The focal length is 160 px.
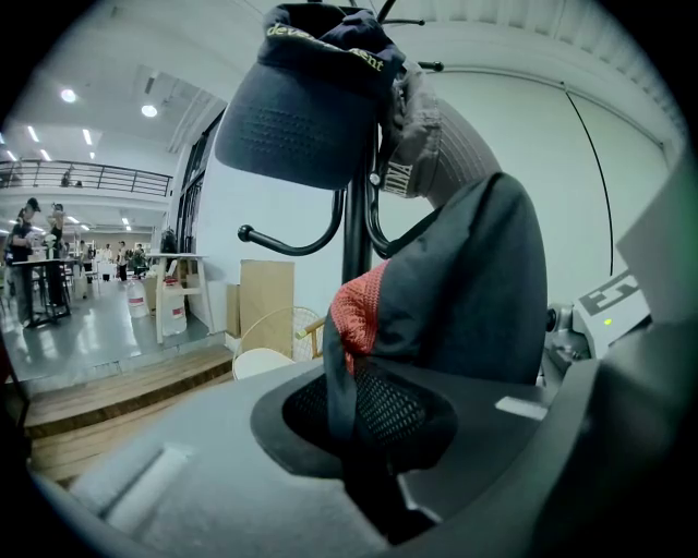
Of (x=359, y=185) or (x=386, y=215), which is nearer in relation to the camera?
(x=359, y=185)

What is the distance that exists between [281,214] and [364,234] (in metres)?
1.144

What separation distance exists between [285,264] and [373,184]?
1044 mm

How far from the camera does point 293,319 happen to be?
3.480ft

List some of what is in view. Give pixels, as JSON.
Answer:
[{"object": "garment", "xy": [468, 284]}]

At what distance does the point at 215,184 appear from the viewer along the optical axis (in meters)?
1.626

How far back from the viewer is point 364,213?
15.0 centimetres

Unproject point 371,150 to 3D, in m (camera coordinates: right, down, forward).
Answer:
(0.022, -0.124, 0.140)

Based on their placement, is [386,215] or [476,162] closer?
[476,162]

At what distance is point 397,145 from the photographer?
0.129 metres

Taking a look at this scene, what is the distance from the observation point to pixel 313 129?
0.081 meters

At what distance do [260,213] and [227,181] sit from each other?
3.017ft

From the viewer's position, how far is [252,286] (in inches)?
48.07

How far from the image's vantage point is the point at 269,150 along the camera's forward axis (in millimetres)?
79

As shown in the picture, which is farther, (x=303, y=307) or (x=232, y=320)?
(x=232, y=320)

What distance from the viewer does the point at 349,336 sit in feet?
0.317

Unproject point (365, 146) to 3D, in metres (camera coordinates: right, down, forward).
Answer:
(0.017, -0.128, 0.137)

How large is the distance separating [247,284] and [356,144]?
1.445 metres
